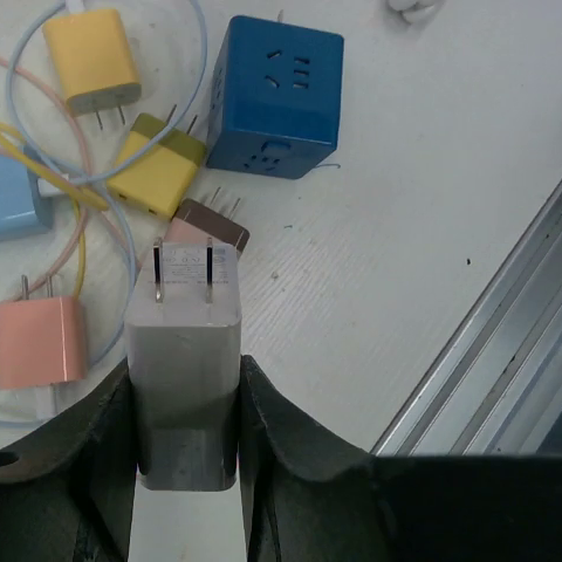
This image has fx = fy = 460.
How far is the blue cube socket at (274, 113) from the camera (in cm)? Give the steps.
Real size ≈ 7.8 cm
Edge pixels: (268, 175), (284, 24)
Size in the image = √((284 - 268)² + (175 - 24)²) = 152 px
Depth = focal length · real size / size in the image = 460 · 7.8 / 152 = 23.6 cm
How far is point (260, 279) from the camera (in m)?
0.273
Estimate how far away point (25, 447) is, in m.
0.078
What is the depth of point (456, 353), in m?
0.289
